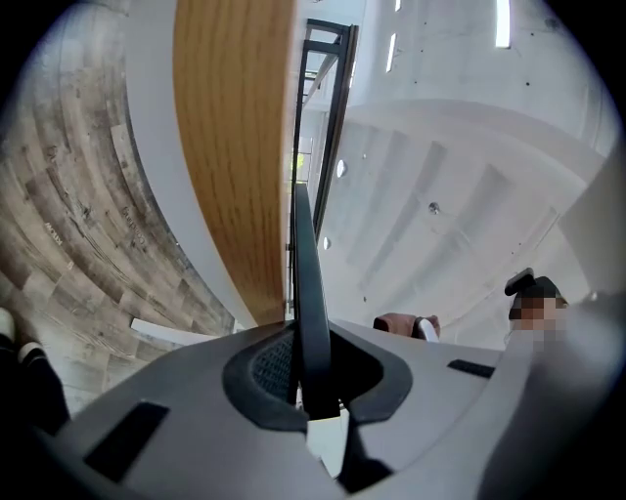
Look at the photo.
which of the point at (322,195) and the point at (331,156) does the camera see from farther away the point at (322,195)
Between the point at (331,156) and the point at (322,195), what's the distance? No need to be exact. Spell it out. twenty-eight centimetres
